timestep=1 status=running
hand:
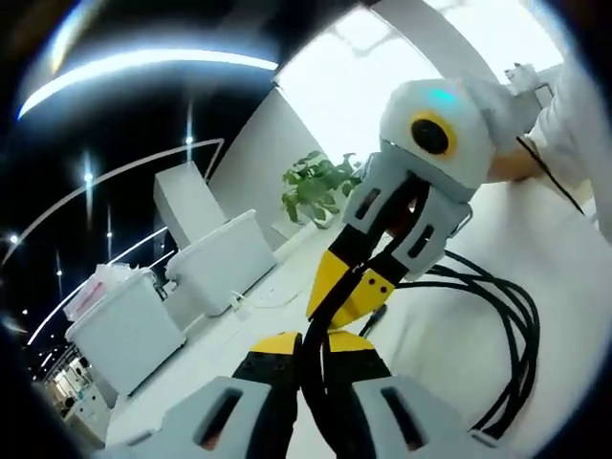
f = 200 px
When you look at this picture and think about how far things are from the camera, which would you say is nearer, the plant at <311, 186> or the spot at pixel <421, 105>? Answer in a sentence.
When the plant at <311, 186> and the spot at pixel <421, 105> are compared by distance to the camera, the closer is the spot at pixel <421, 105>.
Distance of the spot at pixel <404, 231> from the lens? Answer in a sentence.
The z-distance from the camera to the spot at pixel <404, 231> is 12.3 cm.
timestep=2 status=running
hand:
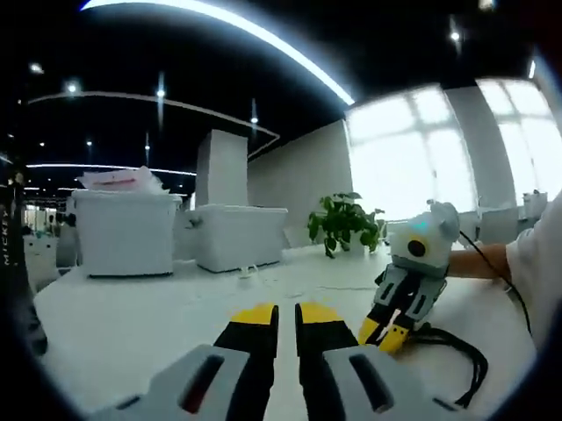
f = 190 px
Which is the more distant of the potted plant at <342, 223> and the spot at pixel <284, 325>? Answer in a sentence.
Of the potted plant at <342, 223> and the spot at pixel <284, 325>, the one with the larger depth is the potted plant at <342, 223>.
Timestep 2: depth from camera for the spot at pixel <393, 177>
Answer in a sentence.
From where the picture was taken, the spot at pixel <393, 177> is about 224.4 cm away.
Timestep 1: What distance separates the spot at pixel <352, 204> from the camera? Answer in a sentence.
The distance from the camera to the spot at pixel <352, 204> is 13.8 cm.
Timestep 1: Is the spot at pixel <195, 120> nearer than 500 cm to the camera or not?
Yes
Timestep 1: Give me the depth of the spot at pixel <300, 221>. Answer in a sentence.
The spot at pixel <300, 221> sits 94.6 cm from the camera.
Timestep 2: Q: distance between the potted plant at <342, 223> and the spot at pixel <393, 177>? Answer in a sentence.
The real-world distance between the potted plant at <342, 223> and the spot at pixel <393, 177> is approximately 189.9 cm.
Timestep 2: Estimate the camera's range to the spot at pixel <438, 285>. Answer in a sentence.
Relative to the camera, the spot at pixel <438, 285> sits at a depth of 15.1 cm.
